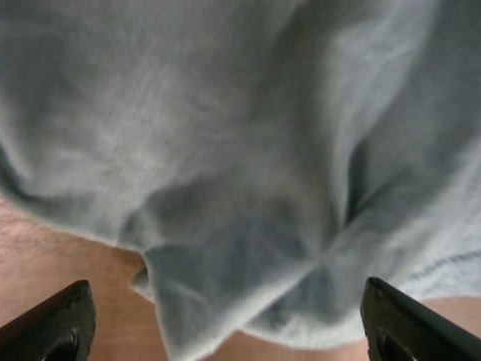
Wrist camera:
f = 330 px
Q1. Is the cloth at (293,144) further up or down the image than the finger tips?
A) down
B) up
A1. B

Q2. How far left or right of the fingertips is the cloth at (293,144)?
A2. 2.0 cm to the right

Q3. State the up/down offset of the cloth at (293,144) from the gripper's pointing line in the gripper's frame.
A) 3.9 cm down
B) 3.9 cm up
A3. B

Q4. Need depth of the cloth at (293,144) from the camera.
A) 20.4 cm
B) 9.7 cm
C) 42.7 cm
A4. B

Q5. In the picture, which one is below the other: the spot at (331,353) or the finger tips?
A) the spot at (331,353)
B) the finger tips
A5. A

